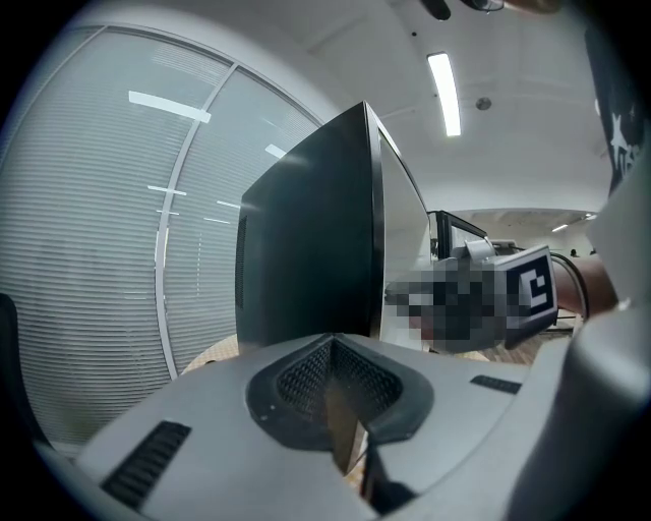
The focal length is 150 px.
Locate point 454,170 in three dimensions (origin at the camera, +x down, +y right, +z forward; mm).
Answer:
(-1686, 2386, 2152)

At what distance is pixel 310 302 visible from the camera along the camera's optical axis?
14.6 cm

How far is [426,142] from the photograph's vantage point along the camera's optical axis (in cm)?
222.1

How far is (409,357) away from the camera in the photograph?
0.218 ft

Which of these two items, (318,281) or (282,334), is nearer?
(318,281)

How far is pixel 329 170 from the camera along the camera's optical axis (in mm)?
141

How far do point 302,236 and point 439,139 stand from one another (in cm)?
363.1

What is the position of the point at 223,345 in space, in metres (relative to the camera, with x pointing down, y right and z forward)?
(0.319, -0.386, 0.466)

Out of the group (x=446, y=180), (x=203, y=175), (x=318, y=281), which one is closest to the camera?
(x=318, y=281)

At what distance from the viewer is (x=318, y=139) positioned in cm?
15.2

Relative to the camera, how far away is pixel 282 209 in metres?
0.19

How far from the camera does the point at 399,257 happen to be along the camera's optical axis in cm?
45.4

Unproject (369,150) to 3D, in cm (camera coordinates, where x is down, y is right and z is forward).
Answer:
(-9.4, 3.6, 11.2)

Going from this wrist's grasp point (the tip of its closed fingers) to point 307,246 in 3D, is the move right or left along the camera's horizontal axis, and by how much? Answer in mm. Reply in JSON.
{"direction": "left", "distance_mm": 27}

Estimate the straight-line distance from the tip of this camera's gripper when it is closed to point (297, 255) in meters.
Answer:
0.08

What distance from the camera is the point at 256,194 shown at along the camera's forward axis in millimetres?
268

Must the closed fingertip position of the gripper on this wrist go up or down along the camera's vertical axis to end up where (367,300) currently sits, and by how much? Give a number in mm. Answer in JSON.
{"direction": "up", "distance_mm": 24}

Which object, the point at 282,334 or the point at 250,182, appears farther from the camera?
the point at 250,182

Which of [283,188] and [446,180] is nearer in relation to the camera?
[283,188]

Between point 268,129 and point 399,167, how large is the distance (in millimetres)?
1074

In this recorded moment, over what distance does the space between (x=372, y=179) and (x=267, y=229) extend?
0.519 ft

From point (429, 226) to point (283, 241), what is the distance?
1.436 ft

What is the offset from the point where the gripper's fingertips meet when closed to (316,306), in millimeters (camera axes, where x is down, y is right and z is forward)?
(-9, -18, 32)

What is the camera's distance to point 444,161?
223.5cm

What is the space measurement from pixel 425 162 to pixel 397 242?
3.26 metres

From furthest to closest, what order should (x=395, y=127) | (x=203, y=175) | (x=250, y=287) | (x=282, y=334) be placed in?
(x=395, y=127), (x=203, y=175), (x=250, y=287), (x=282, y=334)

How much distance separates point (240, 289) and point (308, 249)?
0.23 m
